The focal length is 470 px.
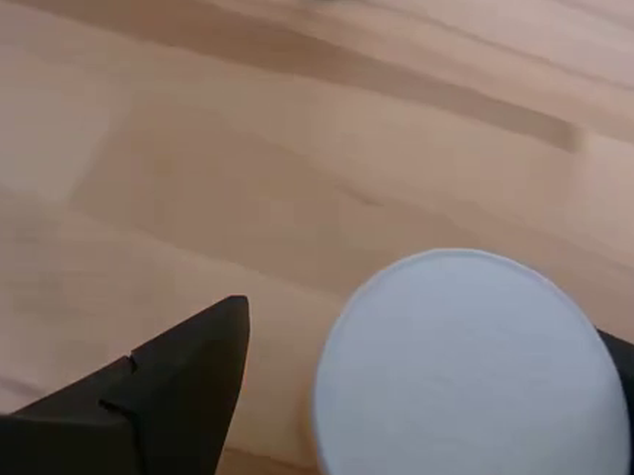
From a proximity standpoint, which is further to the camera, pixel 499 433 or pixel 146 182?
pixel 146 182

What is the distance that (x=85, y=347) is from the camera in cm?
12.5

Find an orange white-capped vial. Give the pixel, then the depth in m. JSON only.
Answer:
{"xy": [471, 368], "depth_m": 0.069}

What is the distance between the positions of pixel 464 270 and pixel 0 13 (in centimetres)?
18.1

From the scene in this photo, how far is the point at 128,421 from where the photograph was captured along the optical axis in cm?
5.9

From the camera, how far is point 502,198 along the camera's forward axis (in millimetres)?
154

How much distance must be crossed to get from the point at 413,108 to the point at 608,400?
12.1 cm

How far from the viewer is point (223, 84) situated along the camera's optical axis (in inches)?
6.38

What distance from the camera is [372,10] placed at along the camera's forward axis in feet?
0.600

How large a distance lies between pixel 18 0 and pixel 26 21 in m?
0.010

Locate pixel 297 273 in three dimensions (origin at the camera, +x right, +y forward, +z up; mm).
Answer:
(-5, 138, -11)

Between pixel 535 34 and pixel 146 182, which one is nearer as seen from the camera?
pixel 146 182

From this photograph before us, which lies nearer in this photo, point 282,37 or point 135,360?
point 135,360

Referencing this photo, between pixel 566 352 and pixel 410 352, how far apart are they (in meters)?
0.024

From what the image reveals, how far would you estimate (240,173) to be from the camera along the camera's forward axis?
0.490ft

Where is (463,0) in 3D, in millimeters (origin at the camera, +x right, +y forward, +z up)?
(61, 190, 98)

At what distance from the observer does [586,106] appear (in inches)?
6.84

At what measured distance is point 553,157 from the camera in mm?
163
